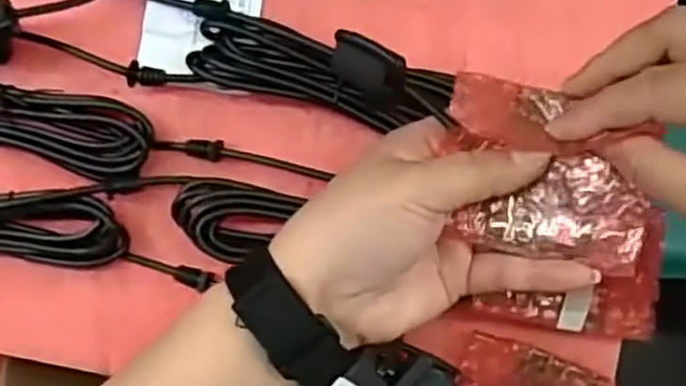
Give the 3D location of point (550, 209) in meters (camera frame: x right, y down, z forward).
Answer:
(0.086, 0.007, 0.308)

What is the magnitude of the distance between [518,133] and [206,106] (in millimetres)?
175

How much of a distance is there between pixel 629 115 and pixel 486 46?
0.12 meters

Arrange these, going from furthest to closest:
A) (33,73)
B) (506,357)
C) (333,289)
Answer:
(33,73) > (506,357) > (333,289)

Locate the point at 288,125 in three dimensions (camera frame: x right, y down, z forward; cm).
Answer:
(-2.8, -3.5, 39.6)

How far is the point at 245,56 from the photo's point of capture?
0.38 metres

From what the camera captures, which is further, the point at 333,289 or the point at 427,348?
the point at 427,348

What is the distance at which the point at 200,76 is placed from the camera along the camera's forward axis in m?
0.38

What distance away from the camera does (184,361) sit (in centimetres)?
29.1

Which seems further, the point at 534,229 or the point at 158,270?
the point at 158,270

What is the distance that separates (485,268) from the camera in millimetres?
317

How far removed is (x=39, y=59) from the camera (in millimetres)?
411

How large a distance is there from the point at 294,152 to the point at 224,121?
41 millimetres

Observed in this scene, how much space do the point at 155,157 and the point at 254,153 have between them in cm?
5.1

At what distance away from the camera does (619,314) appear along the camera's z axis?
14.20 inches

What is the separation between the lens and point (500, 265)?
315 mm

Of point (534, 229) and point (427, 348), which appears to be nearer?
point (534, 229)

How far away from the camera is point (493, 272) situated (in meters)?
0.32

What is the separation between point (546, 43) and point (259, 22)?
145 millimetres

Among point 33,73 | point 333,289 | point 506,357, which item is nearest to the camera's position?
point 333,289

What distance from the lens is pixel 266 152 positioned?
394mm

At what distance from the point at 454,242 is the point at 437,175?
41 millimetres

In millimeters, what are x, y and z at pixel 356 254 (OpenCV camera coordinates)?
(5, 24, 285)
